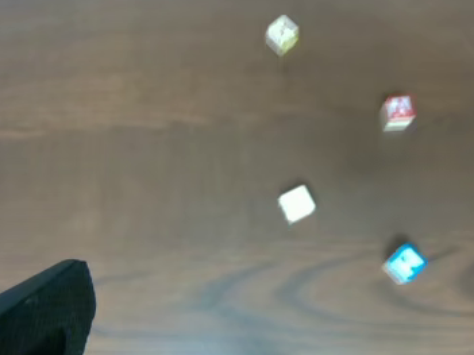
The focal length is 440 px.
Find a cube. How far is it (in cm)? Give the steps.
Location: (397, 110)
Edges: (381, 112), (415, 112)
Size in pixels = 415 − 381 = 34 px
Actual size ≈ 4.2 cm
Distance = focal length × actual size ÷ size in pixels = 440 × 4.2 ÷ 34 = 54.4 cm
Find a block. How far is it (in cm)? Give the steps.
Location: (295, 201)
Edges: (282, 210), (311, 196)
Size in pixels = √((311 − 282)² + (210 − 196)²) = 32 px
Actual size ≈ 3.7 cm
Distance = focal length × actual size ÷ size in pixels = 440 × 3.7 ÷ 32 = 50.9 cm
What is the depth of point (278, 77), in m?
0.599
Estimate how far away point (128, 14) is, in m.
0.639
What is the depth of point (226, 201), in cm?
53.6
